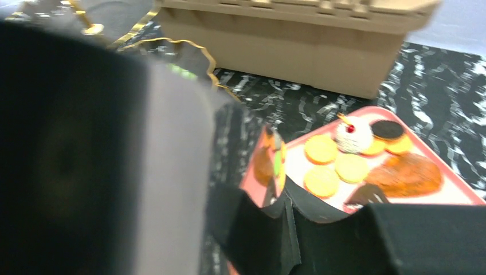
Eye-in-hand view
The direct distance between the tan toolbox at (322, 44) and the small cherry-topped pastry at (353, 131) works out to 0.13 meters.
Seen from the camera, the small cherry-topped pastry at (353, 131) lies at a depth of 0.36 meters.
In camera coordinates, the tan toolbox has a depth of 0.36 meters.
